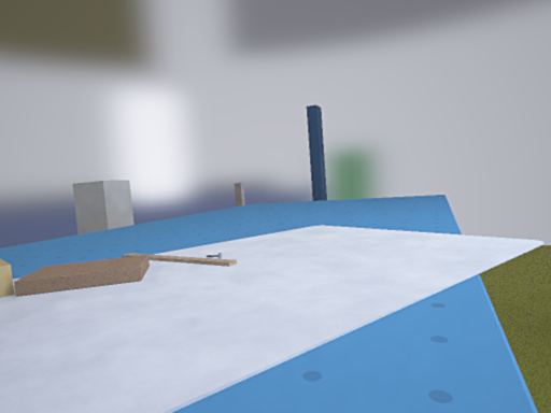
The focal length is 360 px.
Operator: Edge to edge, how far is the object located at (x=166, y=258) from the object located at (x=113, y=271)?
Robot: roughly 1.1 inches
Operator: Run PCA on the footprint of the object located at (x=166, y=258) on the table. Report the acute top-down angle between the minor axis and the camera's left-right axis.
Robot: roughly 58 degrees
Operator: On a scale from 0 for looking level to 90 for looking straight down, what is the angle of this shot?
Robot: roughly 4 degrees
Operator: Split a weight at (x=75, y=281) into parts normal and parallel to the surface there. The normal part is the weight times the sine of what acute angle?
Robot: roughly 0 degrees
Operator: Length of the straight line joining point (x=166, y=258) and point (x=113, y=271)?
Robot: roughly 3.8 inches
